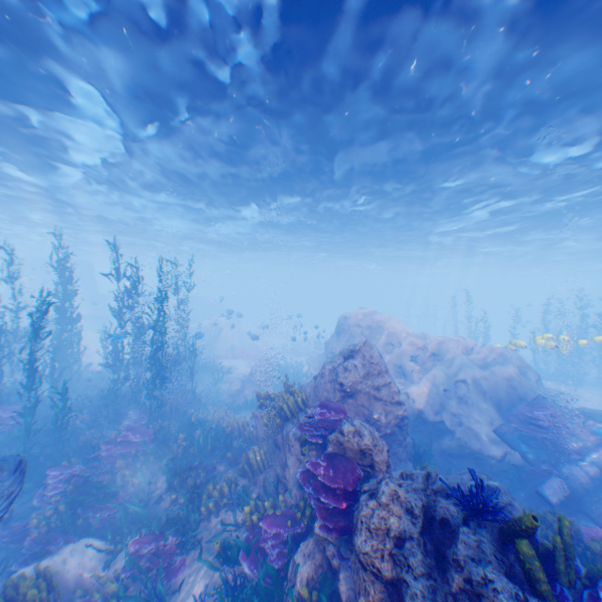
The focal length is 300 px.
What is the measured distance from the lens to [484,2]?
22.0ft

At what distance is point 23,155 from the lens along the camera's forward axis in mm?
14906

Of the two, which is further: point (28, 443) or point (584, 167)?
point (584, 167)

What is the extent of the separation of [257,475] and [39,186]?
22264 millimetres

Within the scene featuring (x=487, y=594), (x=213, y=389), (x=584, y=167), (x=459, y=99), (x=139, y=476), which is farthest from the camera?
(x=213, y=389)

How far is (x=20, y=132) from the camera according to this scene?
41.9 ft

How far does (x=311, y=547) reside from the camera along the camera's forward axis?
18.2ft

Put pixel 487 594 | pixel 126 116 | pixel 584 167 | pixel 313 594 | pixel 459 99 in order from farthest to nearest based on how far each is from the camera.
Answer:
1. pixel 584 167
2. pixel 126 116
3. pixel 459 99
4. pixel 313 594
5. pixel 487 594

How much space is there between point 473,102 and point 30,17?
41.5 feet

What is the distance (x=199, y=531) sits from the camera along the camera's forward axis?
745 cm

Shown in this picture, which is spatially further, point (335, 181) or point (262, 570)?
point (335, 181)

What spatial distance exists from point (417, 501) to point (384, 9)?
9876 mm

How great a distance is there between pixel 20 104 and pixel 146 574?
15.3 meters

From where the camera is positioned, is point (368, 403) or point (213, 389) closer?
point (368, 403)

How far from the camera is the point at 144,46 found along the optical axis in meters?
8.20

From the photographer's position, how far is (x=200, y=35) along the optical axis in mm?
7793

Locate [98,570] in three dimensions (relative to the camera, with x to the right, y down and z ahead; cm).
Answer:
(-449, 596, 666)

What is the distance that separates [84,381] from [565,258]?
49876 mm

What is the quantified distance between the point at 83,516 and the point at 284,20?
13.9 m

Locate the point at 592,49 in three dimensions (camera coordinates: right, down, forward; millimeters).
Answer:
(7537, -6514, 7793)

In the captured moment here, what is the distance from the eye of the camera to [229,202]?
20844mm

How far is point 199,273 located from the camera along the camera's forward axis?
74688 mm

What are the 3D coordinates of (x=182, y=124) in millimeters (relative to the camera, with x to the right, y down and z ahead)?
(-4660, -6908, 11789)
